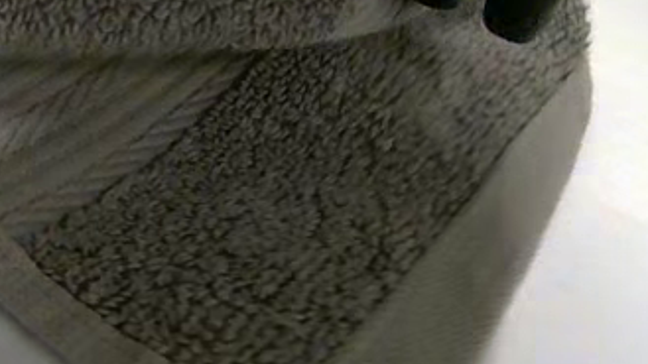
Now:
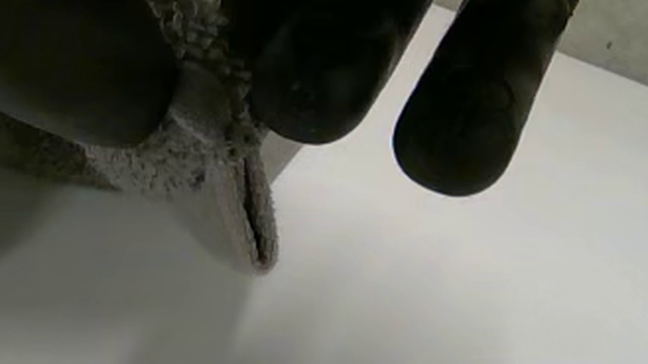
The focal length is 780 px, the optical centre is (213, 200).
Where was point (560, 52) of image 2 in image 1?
out of view
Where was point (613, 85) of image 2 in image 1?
out of view
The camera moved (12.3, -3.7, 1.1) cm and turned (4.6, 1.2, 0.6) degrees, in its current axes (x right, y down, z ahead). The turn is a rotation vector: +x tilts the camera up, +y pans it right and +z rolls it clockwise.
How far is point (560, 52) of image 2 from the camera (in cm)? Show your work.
Same point in image 1: out of view, so can't triangulate
Depth by eye ≈ 60.9 cm
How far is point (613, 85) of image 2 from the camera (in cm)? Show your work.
Same point in image 1: out of view, so can't triangulate
Depth by eye ≈ 57.0 cm
